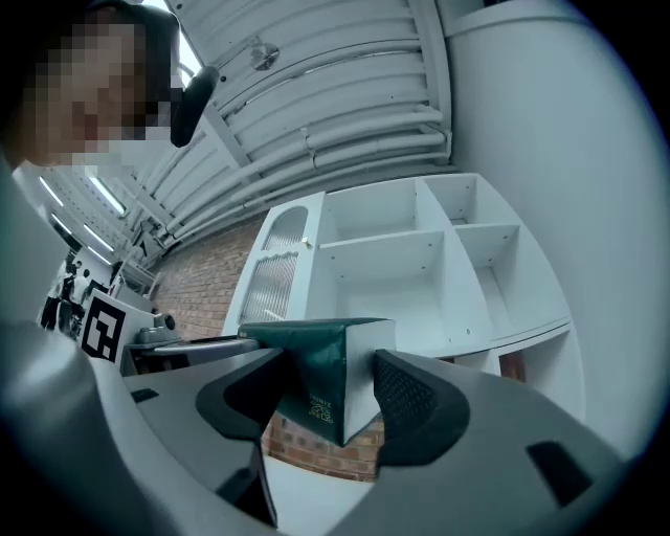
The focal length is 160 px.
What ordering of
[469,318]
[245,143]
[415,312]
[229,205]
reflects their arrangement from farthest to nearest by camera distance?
[229,205], [245,143], [415,312], [469,318]

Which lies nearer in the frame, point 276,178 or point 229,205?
point 276,178

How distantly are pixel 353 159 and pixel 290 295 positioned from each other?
3.704 ft

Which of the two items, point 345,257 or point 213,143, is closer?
point 345,257

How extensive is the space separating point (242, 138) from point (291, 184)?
663 millimetres

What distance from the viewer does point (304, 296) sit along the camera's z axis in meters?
0.427

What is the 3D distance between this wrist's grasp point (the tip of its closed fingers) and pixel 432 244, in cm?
46.2

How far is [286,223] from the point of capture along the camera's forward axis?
27.09 inches

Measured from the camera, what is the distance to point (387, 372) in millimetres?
73

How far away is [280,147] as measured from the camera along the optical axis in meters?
1.151

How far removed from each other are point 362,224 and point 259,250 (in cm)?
49.3

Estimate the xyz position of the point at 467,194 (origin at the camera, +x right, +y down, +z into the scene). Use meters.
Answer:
(0.572, -0.326, 0.529)

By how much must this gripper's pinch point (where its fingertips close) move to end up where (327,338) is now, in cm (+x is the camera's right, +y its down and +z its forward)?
(0.3, -1.8, -3.0)

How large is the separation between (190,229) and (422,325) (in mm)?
2983

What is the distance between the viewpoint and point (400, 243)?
17.62 inches

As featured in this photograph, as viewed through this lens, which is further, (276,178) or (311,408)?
(276,178)

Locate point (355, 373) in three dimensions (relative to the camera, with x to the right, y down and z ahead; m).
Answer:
(0.011, 0.056, 0.076)

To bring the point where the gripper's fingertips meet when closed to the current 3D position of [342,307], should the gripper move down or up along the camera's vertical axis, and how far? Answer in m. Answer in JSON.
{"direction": "down", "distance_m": 0.104}

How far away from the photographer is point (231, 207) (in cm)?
155.9

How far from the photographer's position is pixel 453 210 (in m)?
0.606

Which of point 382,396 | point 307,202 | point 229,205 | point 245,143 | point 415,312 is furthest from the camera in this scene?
point 229,205

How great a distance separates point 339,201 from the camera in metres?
0.672

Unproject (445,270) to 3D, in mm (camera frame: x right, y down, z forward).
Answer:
(363, 4, 460)

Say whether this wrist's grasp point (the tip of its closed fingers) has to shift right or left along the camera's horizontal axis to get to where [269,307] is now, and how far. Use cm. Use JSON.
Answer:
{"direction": "left", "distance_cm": 19.7}

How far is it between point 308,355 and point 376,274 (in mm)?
534

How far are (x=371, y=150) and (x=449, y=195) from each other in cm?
70.4

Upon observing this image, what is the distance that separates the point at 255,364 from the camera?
0.066m
